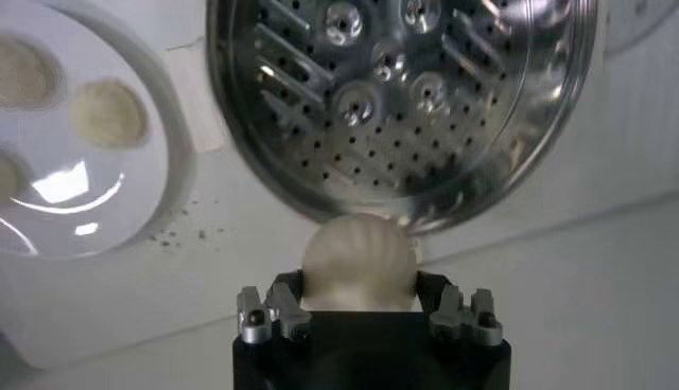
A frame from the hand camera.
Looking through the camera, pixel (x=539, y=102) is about 30.8 cm away.
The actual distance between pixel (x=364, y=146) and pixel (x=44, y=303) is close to 55.8 cm.
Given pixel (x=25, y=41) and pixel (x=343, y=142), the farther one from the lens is pixel (x=25, y=41).
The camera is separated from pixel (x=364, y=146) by 34.2 cm.
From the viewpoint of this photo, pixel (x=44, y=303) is 52.9 cm away.
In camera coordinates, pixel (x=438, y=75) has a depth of 32.7 cm.
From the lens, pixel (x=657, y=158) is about 55.5 cm away.
